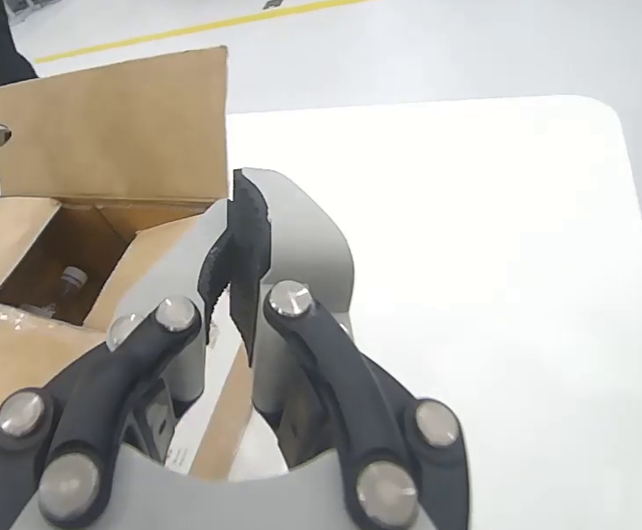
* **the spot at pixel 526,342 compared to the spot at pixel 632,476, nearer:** the spot at pixel 632,476
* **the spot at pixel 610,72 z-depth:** 138.5 centimeters
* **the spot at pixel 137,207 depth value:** 34.3 centimeters
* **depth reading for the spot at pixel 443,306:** 40.5 centimeters
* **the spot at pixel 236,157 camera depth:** 58.5 centimeters
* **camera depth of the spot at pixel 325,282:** 10.1 centimeters
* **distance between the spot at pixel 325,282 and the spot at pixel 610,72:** 168.9 centimeters
